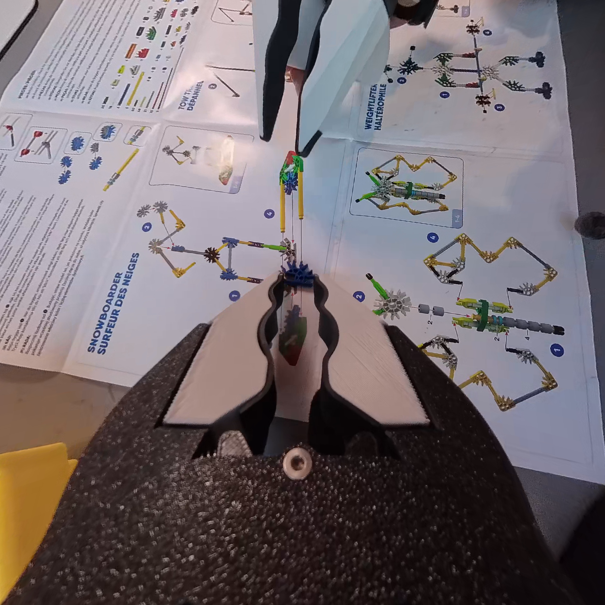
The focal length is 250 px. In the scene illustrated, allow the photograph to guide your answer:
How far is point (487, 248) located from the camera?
0.154 metres

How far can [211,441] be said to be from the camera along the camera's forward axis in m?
0.062

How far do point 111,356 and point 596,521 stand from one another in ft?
0.835

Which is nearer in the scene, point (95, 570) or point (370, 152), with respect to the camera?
point (95, 570)

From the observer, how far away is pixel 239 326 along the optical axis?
0.095 metres

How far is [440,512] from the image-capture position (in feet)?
0.149

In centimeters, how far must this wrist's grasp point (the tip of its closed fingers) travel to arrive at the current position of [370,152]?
10.4

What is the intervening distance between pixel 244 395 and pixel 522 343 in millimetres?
152

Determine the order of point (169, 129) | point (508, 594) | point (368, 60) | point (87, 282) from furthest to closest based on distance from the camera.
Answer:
point (169, 129)
point (87, 282)
point (368, 60)
point (508, 594)

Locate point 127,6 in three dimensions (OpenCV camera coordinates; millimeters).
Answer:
(-160, -270, 232)

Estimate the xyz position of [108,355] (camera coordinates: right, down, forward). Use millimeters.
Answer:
(-114, 31, 149)

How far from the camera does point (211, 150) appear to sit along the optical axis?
0.184 m

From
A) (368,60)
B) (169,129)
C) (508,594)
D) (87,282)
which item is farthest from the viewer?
(169,129)

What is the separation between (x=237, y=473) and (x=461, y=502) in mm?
42

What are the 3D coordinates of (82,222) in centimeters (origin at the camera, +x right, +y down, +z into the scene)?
(-15.1, -5.5, 17.4)

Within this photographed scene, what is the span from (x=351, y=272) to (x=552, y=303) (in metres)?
0.113

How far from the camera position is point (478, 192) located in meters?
0.164

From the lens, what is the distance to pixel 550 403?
5.11 inches

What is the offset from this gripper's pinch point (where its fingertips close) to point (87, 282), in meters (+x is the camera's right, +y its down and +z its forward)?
(-0.137, 0.001, 0.009)

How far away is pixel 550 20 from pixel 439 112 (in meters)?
0.130

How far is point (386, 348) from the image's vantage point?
86 millimetres

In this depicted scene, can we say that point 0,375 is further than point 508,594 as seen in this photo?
Yes

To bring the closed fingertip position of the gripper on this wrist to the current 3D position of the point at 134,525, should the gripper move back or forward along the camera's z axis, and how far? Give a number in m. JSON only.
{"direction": "back", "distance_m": 0.109}

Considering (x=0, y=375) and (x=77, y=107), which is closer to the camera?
(x=0, y=375)

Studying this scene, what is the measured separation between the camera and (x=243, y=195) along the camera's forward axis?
173mm

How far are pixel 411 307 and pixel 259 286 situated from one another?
89mm

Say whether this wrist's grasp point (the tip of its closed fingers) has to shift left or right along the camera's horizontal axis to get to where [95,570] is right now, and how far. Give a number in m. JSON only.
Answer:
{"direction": "left", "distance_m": 0.032}
